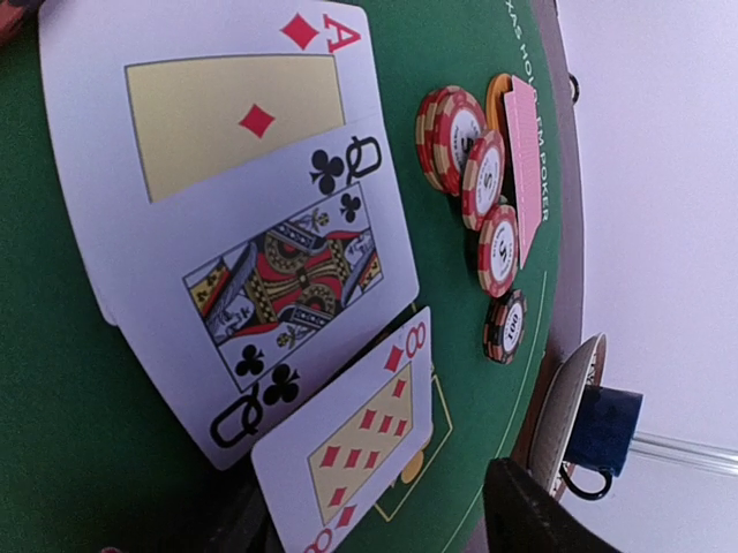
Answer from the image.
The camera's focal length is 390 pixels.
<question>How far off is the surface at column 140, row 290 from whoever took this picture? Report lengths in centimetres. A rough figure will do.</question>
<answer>Approximately 7 centimetres.</answer>
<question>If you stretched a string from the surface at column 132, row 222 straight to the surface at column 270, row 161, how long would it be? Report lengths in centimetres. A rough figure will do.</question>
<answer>It's about 3 centimetres.</answer>
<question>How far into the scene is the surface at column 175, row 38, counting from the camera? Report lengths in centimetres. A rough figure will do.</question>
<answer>I'd say 6 centimetres.</answer>
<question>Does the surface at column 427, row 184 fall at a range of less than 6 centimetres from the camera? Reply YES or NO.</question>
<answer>NO.</answer>
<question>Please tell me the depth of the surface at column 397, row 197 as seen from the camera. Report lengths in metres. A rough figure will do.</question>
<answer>Looks like 0.12 metres.</answer>
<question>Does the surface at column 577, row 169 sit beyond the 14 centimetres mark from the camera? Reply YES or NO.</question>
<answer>YES.</answer>
